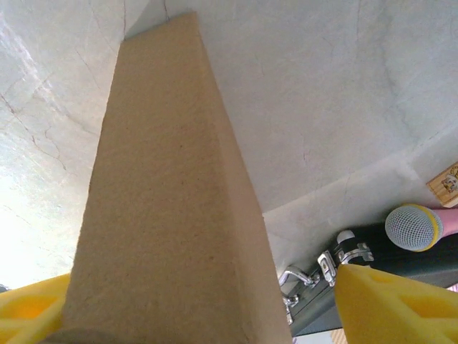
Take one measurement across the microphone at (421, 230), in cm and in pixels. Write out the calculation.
Real size ≈ 5.0 cm
Edge pixels: (421, 205), (421, 251)
Size in the image = 251 - 205 = 46 px
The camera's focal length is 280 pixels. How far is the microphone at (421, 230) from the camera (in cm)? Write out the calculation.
Distance = focal length · real size / size in the image = 280 · 5.0 / 46 = 30.4 cm
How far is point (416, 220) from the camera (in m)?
0.297
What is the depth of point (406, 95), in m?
0.198
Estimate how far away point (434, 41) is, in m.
0.168
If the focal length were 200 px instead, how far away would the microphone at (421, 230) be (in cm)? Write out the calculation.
Distance = focal length · real size / size in the image = 200 · 5.0 / 46 = 21.7 cm
